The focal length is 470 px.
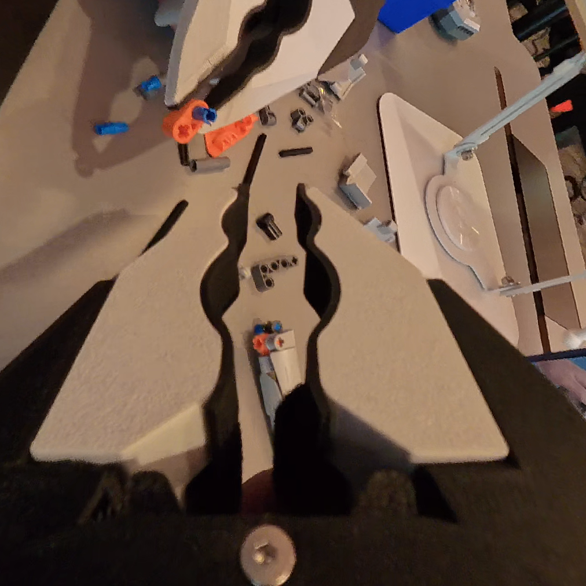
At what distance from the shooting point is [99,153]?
0.213 m

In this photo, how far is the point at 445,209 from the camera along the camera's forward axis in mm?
409

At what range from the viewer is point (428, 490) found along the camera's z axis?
0.066 metres

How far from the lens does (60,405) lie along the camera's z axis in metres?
0.070

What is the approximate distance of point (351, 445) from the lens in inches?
2.92

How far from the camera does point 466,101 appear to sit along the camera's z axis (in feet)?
1.761

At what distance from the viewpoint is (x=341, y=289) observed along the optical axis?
0.093 meters

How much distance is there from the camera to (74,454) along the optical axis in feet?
0.213

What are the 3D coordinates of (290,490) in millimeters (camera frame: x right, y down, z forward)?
(-2, 86, 222)

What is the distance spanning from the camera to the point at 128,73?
0.765 feet
